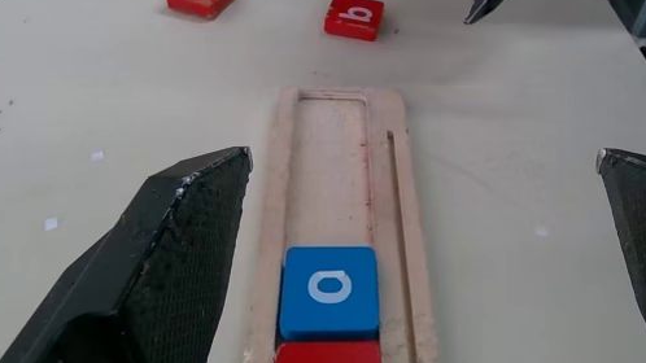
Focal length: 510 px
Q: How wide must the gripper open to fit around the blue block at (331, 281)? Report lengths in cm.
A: About 3.1 centimetres, judging by the image.
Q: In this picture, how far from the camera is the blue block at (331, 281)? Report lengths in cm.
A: Its depth is about 17.0 centimetres.
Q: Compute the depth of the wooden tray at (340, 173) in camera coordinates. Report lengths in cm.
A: Roughly 21.2 centimetres.
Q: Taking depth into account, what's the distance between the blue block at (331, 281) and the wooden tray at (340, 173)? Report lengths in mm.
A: Approximately 53 millimetres.
